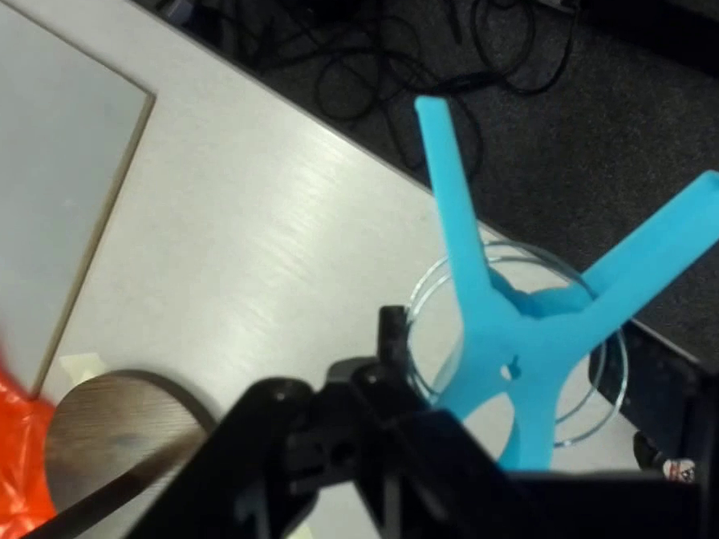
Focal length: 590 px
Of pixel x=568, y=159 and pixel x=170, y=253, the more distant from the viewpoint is pixel x=568, y=159.
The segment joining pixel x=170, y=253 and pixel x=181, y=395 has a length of 10.5cm.
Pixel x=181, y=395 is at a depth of 44.1cm.
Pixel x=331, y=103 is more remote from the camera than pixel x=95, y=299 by 72.6cm.
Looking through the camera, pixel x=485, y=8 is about 104.4cm away.
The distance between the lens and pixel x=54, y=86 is 45.4cm.
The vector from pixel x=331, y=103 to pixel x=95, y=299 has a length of 82.5cm.
